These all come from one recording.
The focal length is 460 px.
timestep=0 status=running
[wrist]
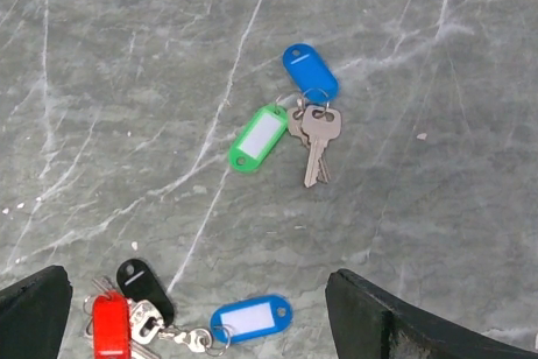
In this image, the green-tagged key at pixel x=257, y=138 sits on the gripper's right.
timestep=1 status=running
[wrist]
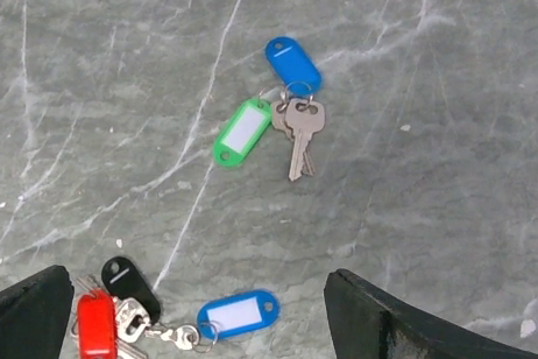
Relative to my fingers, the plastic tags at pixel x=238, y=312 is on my right.
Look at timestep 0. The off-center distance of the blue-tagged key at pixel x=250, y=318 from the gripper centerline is 2.4 cm to the right.
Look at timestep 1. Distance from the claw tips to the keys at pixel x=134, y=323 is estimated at 14.0 cm.
